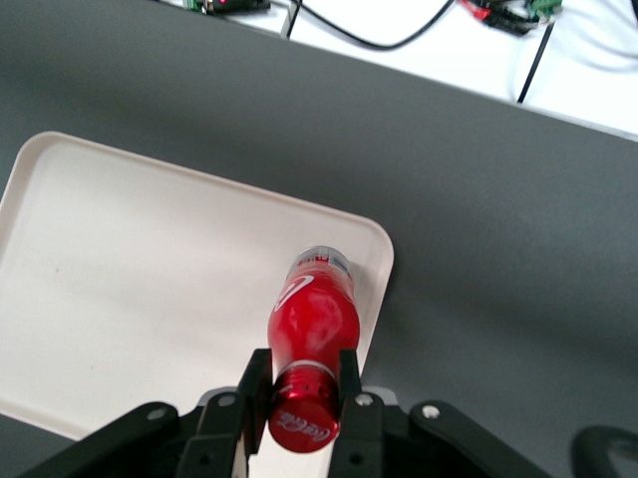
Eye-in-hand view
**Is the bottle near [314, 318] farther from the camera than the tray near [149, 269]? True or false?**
False.

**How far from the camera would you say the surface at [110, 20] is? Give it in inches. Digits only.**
15.4

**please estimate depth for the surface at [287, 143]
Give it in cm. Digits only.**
36.7

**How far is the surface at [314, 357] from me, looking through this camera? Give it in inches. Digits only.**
6.5

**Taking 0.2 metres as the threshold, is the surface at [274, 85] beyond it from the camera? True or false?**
True.

